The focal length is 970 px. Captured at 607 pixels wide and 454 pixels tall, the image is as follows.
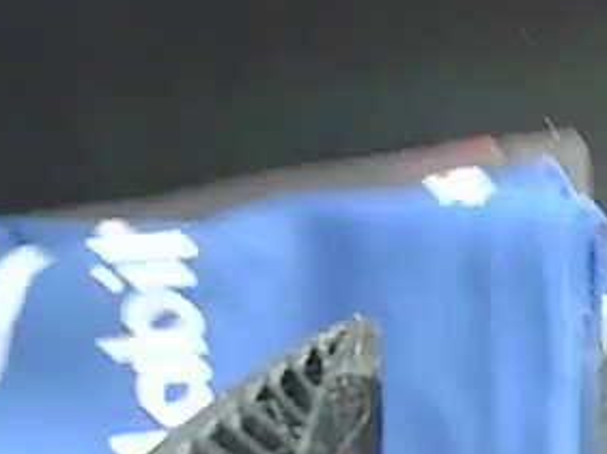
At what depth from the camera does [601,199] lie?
324 mm

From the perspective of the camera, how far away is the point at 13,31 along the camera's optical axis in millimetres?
331

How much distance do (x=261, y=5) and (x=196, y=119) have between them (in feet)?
0.16

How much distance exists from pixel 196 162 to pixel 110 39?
0.05 m

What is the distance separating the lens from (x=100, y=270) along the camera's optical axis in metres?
0.29

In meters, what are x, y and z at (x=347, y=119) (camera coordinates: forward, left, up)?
(0.327, -0.015, 0.036)

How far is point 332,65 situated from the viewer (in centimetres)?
33.3

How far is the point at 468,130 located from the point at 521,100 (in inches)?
0.91

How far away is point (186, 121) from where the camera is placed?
324 millimetres

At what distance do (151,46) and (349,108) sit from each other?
69mm

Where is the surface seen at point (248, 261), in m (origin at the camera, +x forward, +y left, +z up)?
(0.281, 0.015, -0.010)

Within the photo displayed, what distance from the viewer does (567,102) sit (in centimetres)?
33.4

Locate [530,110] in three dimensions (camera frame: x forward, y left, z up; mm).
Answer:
(332, -79, 40)

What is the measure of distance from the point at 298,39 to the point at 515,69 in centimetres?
7.7

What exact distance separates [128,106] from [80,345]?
8.2 centimetres

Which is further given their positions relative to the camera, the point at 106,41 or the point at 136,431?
the point at 106,41

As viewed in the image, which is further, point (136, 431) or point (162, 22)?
point (162, 22)

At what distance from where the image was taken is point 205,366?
27.1 centimetres

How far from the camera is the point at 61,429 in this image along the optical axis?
0.28 m

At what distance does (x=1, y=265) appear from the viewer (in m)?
0.30
